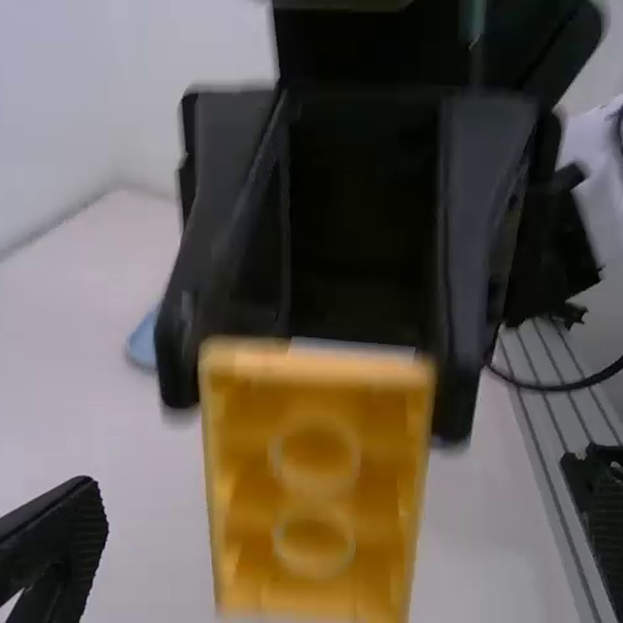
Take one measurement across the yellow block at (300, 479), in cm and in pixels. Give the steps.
Actual size ≈ 3.2 cm
Opposite edges: (207, 474), (422, 487)
Apparent size = sqrt((422 - 207)^2 + (487 - 474)^2) = 215 px
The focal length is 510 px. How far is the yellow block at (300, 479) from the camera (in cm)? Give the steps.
Distance = focal length * actual size / apparent size = 510 * 3.2 / 215 = 7.6 cm
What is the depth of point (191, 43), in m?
0.750
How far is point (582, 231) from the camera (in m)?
0.235
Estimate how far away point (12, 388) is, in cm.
45.1
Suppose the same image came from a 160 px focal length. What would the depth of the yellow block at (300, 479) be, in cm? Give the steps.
Distance = focal length * actual size / apparent size = 160 * 3.2 / 215 = 2.4 cm
